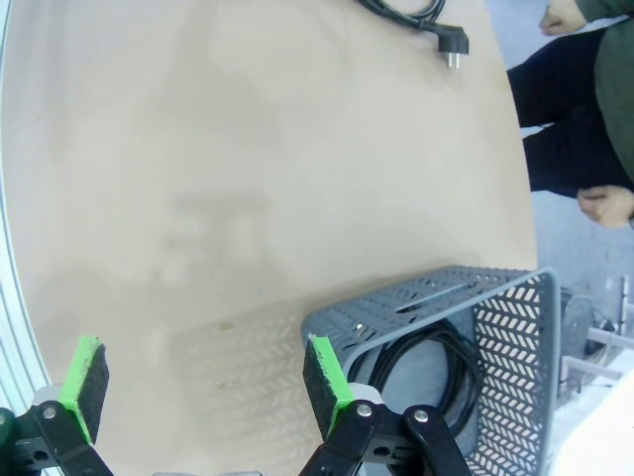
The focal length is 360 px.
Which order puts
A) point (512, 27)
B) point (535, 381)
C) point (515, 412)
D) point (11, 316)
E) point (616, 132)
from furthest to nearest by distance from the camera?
point (512, 27)
point (616, 132)
point (515, 412)
point (535, 381)
point (11, 316)

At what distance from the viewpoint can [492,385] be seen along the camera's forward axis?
0.37 m

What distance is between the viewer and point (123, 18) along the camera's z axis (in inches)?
10.30

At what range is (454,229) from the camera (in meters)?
0.37

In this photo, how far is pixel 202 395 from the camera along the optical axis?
30.9cm

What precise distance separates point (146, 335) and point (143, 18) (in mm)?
298

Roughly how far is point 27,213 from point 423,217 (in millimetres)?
388

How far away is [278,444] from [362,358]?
127 mm

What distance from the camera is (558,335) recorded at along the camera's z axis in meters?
0.28

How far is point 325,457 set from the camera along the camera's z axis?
0.08 m

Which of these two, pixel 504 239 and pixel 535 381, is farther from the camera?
pixel 504 239

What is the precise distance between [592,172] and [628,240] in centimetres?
184.9

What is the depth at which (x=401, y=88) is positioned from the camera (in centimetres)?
34.4

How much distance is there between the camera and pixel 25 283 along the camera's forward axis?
0.25 m

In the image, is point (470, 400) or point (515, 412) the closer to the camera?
point (515, 412)

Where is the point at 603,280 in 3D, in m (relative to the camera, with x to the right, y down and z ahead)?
(1.647, 0.201, 1.595)

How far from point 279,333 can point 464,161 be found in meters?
0.27

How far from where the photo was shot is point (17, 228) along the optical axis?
24.9cm

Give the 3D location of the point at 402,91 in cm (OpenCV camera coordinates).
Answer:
(8.9, -15.9, 34.4)

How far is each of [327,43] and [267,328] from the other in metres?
0.28

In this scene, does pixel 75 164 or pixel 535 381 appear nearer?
pixel 75 164

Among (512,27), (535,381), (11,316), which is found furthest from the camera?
(512,27)

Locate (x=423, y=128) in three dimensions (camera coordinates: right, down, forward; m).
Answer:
(0.112, -0.122, 0.353)
